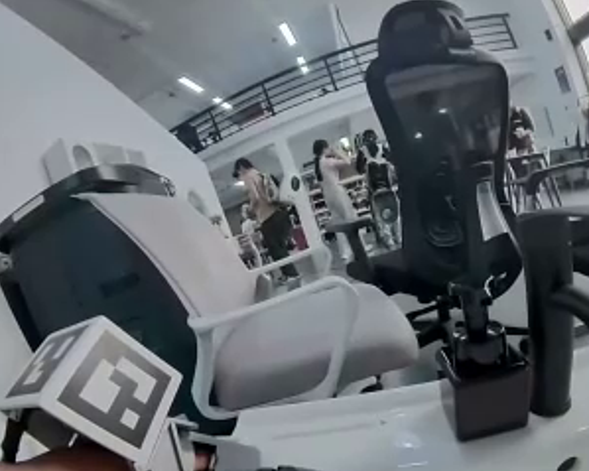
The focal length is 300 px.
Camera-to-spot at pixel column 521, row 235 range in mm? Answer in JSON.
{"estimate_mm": 205}
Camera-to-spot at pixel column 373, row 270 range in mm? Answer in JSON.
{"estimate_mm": 944}
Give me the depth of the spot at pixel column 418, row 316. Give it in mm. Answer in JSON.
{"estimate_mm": 1048}
